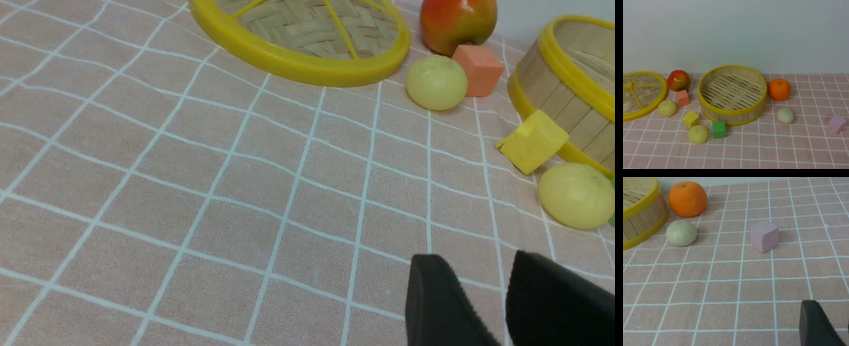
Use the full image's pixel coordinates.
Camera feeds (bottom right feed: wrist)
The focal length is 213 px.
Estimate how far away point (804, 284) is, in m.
0.296
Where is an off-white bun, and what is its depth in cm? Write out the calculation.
Pixel: (681, 233)
Edges: (681, 219), (681, 246)
Span in the image = 246 − 219 = 27 px
Actual span ≈ 4.8 cm
Distance from the camera = focal length × actual span ÷ span in the image = 213 × 4.8 ÷ 27 = 37.9 cm
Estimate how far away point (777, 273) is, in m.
0.315
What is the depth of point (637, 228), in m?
0.393
